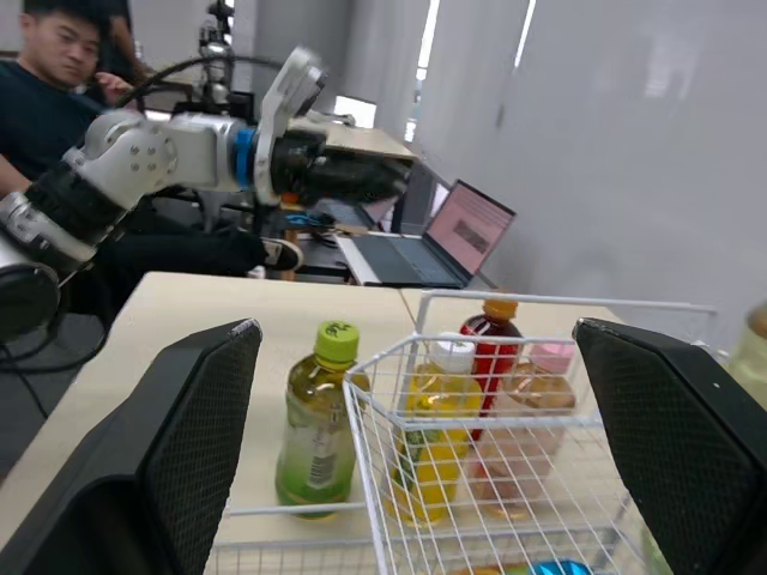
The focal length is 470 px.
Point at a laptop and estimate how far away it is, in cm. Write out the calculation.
Position in the image: (470, 224)
Opposite edges: (378, 278), (507, 208)
Apparent size = √((507 - 378)² + (278 - 208)²) = 147 px
Physical size ≈ 33.2 cm
Distance = focal length × physical size / apparent size = 470 × 33.2 / 147 = 106.1 cm
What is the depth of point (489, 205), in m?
1.10
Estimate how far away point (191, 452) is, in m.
0.07
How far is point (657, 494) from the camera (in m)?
0.07
